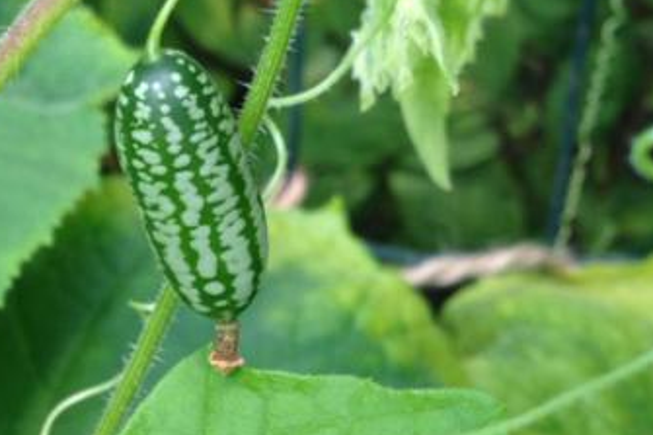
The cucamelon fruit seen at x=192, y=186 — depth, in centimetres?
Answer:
24.6
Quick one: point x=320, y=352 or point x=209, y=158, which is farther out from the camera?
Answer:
point x=320, y=352
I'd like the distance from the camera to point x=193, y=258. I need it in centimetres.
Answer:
24.9
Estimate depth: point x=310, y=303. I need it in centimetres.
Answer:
34.4
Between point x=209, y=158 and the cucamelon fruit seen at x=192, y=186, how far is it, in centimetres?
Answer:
0.3
